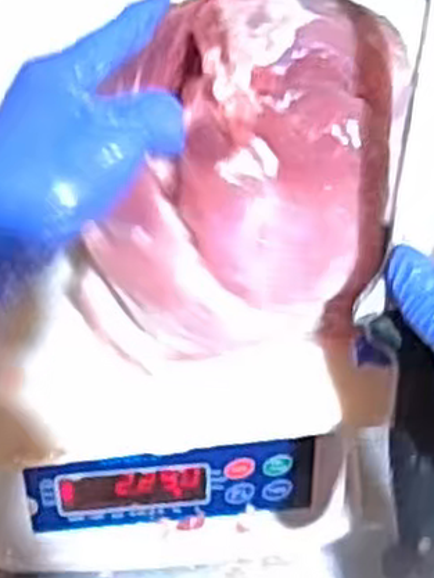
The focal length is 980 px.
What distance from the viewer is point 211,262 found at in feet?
1.378

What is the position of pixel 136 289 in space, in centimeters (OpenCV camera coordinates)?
(-3.6, 0.0, 43.5)

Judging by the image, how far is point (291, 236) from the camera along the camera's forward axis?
0.418m

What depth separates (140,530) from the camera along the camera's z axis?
0.601m

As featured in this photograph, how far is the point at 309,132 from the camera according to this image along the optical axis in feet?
1.395

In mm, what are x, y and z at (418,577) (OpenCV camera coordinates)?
(90, 130, 442)

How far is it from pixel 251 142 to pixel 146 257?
6.7 cm

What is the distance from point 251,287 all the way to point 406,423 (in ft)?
0.289

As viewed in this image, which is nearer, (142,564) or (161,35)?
(161,35)

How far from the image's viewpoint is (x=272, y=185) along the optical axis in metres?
0.411

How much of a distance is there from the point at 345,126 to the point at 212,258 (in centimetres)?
8.4

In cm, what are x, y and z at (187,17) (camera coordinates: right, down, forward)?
(-1.4, -12.6, 45.5)

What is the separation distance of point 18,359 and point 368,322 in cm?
17.2

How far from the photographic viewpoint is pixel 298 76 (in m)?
0.437

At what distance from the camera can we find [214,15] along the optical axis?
0.455 m

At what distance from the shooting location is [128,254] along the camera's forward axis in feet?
1.404

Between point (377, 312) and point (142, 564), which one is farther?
point (142, 564)

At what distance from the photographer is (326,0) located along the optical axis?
0.466 meters

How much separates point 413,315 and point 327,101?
0.352 ft

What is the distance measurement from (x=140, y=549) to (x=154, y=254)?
0.840 feet
